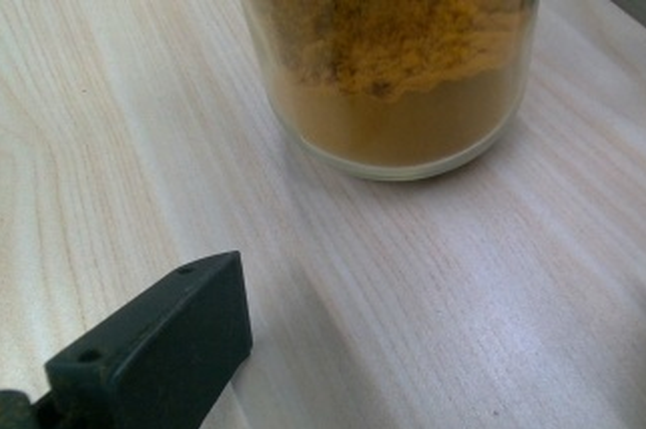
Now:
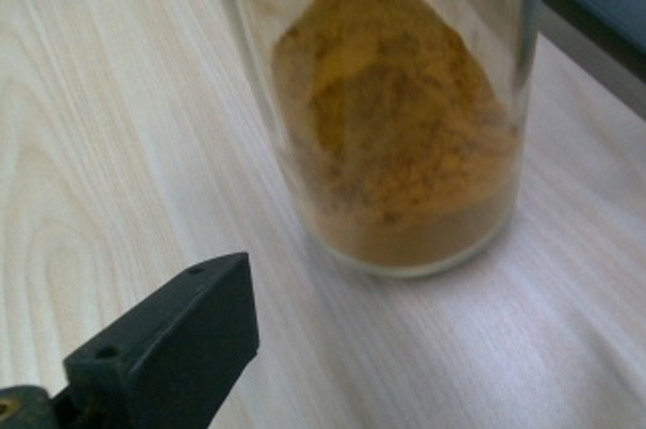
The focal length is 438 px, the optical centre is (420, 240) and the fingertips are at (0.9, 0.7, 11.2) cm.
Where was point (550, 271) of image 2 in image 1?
[558, 185]
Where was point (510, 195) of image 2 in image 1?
[518, 74]
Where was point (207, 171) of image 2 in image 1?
[173, 76]
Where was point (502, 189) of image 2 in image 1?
[509, 64]
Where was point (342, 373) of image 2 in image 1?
[318, 288]
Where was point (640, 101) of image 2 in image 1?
out of view
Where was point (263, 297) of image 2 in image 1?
[230, 205]
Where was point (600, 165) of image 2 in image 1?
[613, 81]
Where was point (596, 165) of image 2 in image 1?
[609, 81]
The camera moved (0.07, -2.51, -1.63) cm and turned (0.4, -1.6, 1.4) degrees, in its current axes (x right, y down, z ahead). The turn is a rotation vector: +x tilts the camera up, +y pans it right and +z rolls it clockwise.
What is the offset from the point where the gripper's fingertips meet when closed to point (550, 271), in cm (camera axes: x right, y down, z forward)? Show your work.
In image 1: (558, 185)
Lens distortion: small
With the camera's turn undone = (558, 185) rotated by (-0.4, 1.6, -1.4) degrees = (570, 184)
Shift in y = 184 − 271 = -87 px
Pixels from centre = 184 − 240 = -56 px
Depth = (focal length × move down − pixels from centre × move ahead) / shift = (438 × (-2.51) − (-56) × (-1.63)) / (-87) = (-1099.38 − 91.28) / (-87) = -1190.66 / (-87) = 13.7 cm
Right of the camera = (x − centre x) × depth / focal length = (550 − 420) × 13.7 / 438 = 4.1 cm
Down from the camera = (y − centre y) × depth / focal length = (271 − 240) × 13.7 / 438 = 1.0 cm
Offset = (right, down, depth) − fingertips = (4.1, 1.0, 13.7) − (0.9, 0.7, 11.2) = (3.2, 0.3, 2.5) cm
Is that point where the fingertips would close? no
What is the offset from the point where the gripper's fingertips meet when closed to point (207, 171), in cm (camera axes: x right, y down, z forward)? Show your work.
In image 1: (173, 76)
Lens distortion: small
With the camera's turn undone = (173, 76) rotated by (-0.4, 1.6, -1.4) degrees = (186, 88)
Shift in y = 88 − 171 = -83 px
Pixels from centre = 88 − 240 = -152 px
Depth = (focal length × move down − pixels from centre × move ahead) / shift = (438 × (-2.51) − (-152) × (-1.63)) / (-83) = (-1099.38 − 247.76) / (-83) = -1347.14 / (-83) = 16.2 cm
Right of the camera = (x − centre x) × depth / focal length = (207 − 420) × 16.2 / 438 = -7.9 cm
Down from the camera = (y − centre y) × depth / focal length = (171 − 240) × 16.2 / 438 = -2.6 cm
Offset = (right, down, depth) − fingertips = (-7.9, -2.6, 16.2) − (0.9, 0.7, 11.2) = (-8.8, -3.3, 5.0) cm
Is that point where the fingertips would close? no
